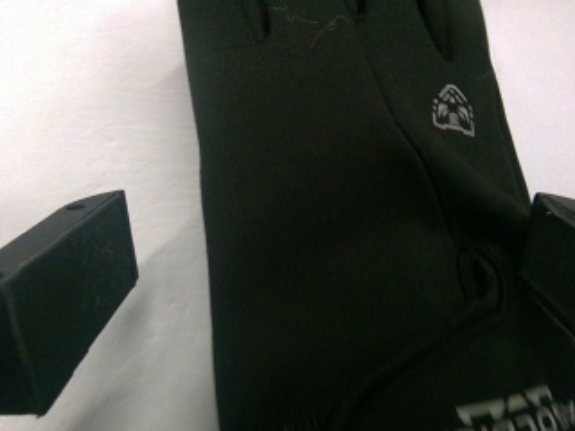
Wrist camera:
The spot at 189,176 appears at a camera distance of 12 cm.
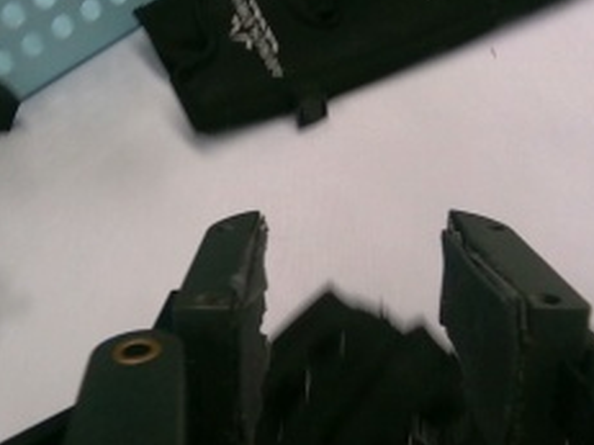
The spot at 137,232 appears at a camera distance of 21 cm.
